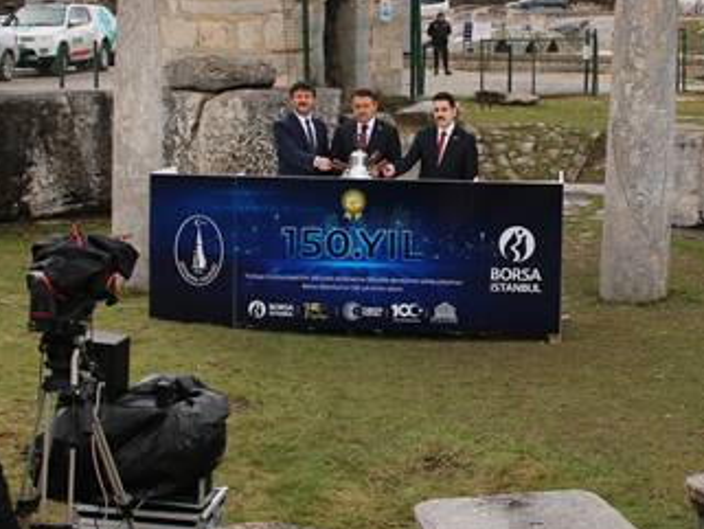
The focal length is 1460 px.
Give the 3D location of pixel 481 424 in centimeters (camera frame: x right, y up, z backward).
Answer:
(67, -83, -759)

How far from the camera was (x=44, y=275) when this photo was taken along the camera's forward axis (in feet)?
15.0

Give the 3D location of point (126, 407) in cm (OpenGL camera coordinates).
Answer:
(-79, -50, -516)

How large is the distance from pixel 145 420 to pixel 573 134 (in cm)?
1266

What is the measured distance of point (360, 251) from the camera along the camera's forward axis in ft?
31.6

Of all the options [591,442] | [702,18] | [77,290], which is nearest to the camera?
[77,290]

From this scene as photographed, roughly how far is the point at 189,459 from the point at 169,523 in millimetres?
284

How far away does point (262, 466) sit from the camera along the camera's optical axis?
22.4 feet

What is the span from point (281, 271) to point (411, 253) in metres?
0.88

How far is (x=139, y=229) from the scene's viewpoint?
10826 mm

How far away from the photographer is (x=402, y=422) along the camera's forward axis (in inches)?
299

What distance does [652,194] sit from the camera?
34.1 ft

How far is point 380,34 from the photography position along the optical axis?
18788 mm

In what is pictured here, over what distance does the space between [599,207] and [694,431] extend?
23.9 feet

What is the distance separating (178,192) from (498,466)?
3858mm

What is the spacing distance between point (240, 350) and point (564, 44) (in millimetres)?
33462

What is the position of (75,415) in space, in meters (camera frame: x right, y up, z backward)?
(-0.87, -0.48, -4.69)

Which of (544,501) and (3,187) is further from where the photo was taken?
(3,187)

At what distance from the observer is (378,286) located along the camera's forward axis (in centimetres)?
961

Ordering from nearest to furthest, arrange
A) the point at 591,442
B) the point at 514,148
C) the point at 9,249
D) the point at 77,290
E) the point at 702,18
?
the point at 77,290, the point at 591,442, the point at 9,249, the point at 514,148, the point at 702,18

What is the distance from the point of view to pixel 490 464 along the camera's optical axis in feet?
22.6

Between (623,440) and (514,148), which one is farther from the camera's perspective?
(514,148)

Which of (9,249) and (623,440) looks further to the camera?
(9,249)
